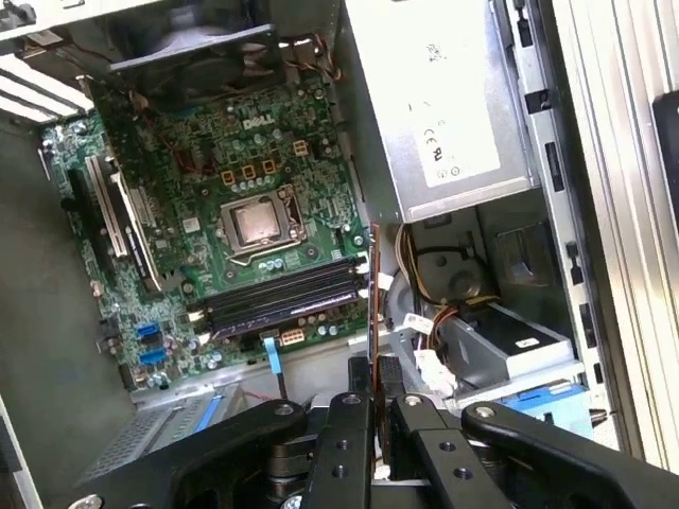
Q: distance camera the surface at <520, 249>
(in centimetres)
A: ~24.6 cm
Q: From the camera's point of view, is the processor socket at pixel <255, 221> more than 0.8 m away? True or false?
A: false
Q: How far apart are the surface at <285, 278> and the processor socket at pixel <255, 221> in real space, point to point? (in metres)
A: ~0.057 m
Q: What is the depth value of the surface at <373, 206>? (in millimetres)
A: ~336 mm
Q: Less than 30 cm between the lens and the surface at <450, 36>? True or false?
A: true
